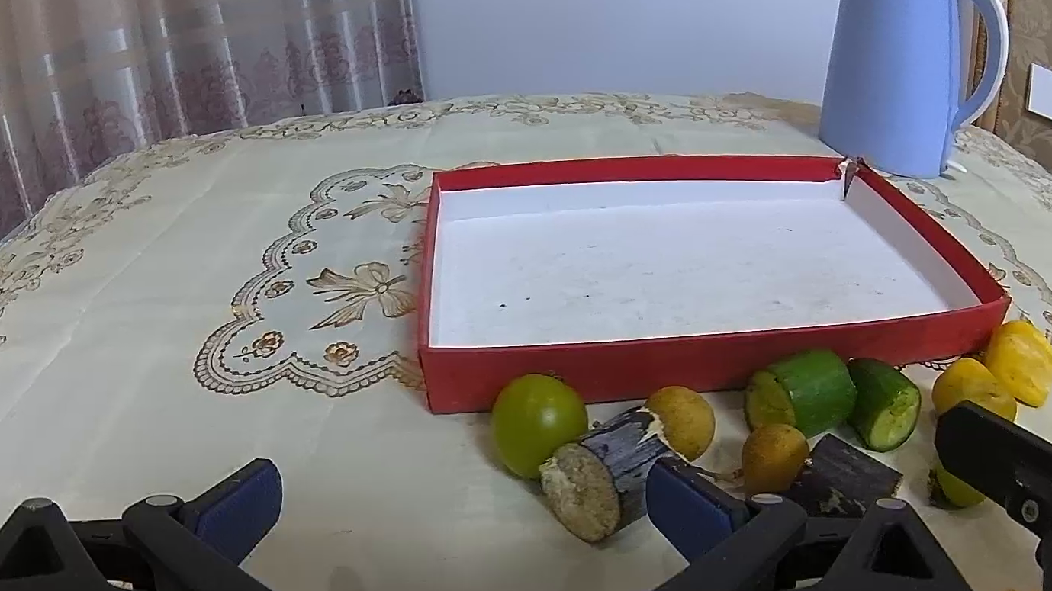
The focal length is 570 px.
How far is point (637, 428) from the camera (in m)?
0.170
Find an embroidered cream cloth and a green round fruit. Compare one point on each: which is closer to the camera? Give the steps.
Embroidered cream cloth: at (209, 306), depth ≈ 31.4 cm
Green round fruit: at (539, 413), depth ≈ 18.7 cm
Depths: 18.7 < 31.4
Closer to the camera: green round fruit
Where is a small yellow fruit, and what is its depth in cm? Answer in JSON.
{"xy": [688, 420], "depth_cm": 18.4}
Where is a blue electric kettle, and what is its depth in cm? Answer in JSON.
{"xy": [891, 110], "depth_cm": 40.1}
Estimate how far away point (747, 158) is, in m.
0.349
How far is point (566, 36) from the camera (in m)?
1.122
